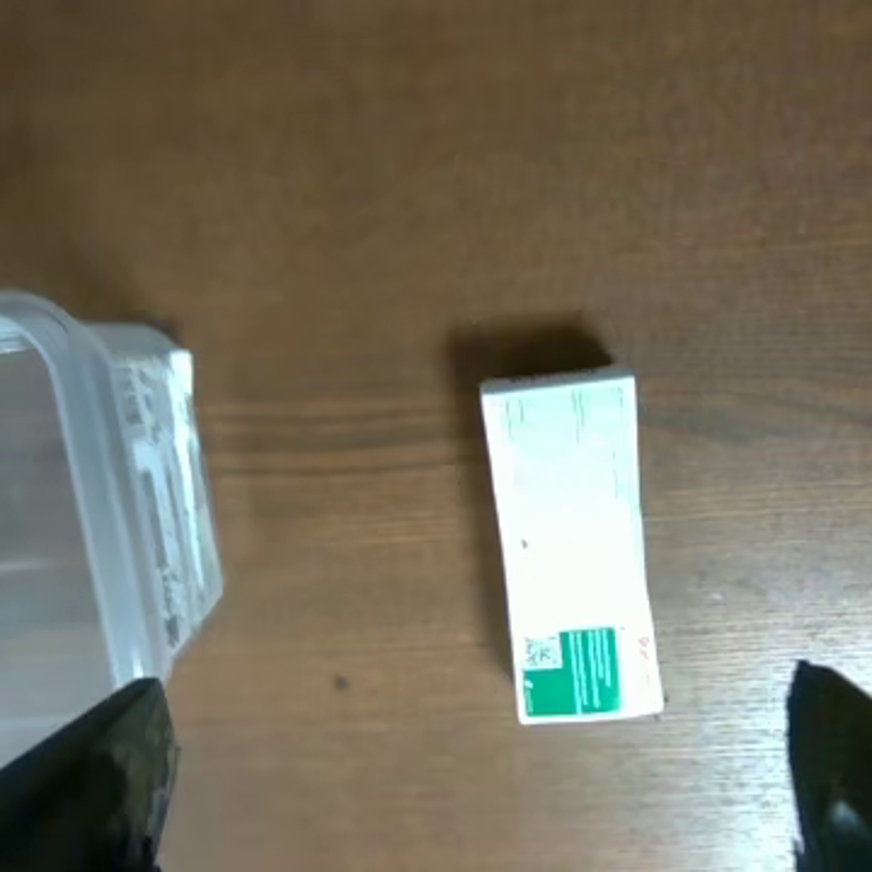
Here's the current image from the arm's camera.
What is the real-world size of the white-and-green carton located at (560,420) at its longest?
[A] 37.3cm [B] 12.3cm [C] 64.9cm [D] 21.4cm
[B]
check: width of the white-and-green carton located at (560,420) < 2cm?
[A] Yes [B] No
[B]
Estimate depth: the white-and-green carton located at (560,420).
[A] 5.5cm [B] 25.9cm [C] 11.9cm
[B]
